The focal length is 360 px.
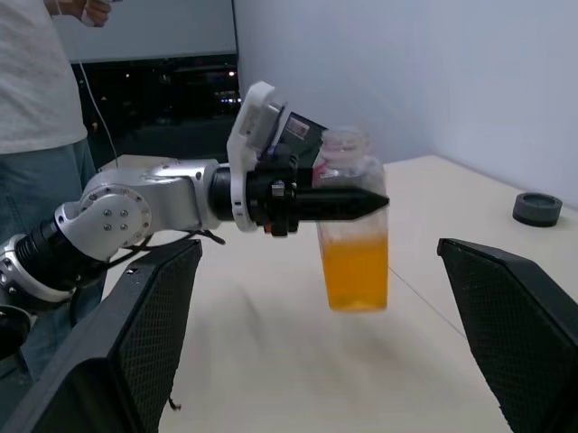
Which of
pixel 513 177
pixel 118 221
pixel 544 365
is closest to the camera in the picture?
pixel 544 365

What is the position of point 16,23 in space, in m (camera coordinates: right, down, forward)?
(-0.624, -0.456, 0.825)

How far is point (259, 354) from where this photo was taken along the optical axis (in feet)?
1.22

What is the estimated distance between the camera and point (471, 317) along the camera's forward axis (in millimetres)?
88

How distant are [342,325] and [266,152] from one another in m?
0.22

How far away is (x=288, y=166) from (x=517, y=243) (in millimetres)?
432

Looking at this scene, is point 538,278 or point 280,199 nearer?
point 538,278

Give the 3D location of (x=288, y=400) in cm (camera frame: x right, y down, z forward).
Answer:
(0.5, 16.5, 32.2)

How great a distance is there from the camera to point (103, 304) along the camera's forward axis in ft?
0.22

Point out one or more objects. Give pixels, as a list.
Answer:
- drink (356, 271)

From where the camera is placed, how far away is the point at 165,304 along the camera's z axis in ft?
0.25

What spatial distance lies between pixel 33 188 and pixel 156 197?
79.0cm

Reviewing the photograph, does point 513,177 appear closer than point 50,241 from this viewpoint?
No

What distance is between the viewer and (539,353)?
6.4 cm

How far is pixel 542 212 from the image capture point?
554 mm

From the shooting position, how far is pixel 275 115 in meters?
0.26

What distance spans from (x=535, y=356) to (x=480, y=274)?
0.02m

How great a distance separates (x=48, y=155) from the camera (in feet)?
2.90
